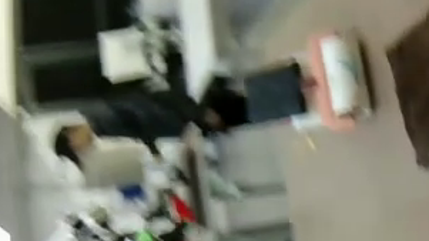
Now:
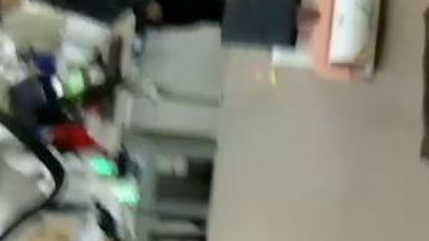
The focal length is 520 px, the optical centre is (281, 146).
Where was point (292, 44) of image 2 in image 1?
[305, 110]
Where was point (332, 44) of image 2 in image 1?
[333, 101]
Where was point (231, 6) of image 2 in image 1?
[250, 95]
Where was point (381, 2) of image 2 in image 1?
[361, 55]
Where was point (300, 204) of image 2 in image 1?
[356, 237]
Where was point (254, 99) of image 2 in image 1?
[303, 164]
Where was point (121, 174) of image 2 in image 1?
out of view
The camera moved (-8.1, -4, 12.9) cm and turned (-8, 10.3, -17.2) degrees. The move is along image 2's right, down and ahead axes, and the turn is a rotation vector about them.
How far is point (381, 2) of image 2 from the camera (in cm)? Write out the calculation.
Match in image 1: (361, 55)
Lens distortion: too large to triangulate
Depth by eye ≈ 57.4 cm
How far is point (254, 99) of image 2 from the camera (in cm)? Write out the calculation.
Match in image 1: (303, 164)
Lens distortion: small
With the camera's turn undone = (303, 164) rotated by (8, -10.3, 17.2) degrees = (215, 84)
Parallax in x = 215 - 254 = -39 px
Pixels from centre = 215 - 281 = -66 px
Depth = (focal length × move right - pixels from centre × move ahead) / parallax = (520 × (-8.1) - (-66) × 12.9) / (-39) = (-4212 - (-851.4)) / (-39) = -3360.6 / (-39) = 86.2 cm
